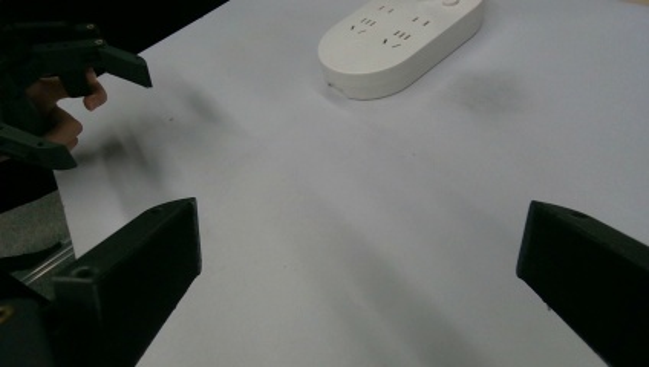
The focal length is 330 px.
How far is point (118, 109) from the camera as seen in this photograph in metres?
0.402

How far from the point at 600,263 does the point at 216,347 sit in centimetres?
20.6

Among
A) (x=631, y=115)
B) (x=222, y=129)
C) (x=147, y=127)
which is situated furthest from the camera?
(x=147, y=127)

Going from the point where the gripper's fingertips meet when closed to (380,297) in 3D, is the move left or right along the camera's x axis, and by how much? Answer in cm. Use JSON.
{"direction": "right", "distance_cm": 2.5}

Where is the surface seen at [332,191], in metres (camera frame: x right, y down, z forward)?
(0.007, 0.007, 0.254)

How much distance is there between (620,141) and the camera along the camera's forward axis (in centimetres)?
21.8

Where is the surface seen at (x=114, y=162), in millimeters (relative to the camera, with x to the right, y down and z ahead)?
(-218, -21, 343)

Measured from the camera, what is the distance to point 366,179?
0.252 meters

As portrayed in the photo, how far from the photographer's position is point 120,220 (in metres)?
0.293

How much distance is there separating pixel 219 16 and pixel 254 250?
0.392m

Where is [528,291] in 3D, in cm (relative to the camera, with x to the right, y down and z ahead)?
(11.3, 6.0, 18.2)

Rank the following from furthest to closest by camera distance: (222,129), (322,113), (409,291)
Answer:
(222,129) → (322,113) → (409,291)

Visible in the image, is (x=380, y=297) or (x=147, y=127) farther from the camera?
(x=147, y=127)

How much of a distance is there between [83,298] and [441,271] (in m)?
0.184

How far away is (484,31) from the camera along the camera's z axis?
0.317 metres

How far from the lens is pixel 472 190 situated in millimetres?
225

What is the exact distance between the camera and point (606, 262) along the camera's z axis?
0.067m

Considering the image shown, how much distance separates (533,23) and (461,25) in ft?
0.241

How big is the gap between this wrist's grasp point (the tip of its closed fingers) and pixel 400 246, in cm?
11.6

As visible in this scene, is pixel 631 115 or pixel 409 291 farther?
pixel 631 115

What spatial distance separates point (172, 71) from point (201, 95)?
85mm

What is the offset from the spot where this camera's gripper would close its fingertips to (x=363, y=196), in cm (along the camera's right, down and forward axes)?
(2.0, 0.3, 13.2)

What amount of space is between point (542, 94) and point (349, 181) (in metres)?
0.164

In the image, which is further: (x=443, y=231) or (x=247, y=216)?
(x=247, y=216)

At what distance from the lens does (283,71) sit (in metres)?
0.361

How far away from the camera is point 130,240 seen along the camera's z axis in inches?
2.76

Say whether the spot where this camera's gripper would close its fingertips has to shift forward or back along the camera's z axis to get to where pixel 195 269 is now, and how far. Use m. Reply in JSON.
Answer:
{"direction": "back", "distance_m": 0.022}
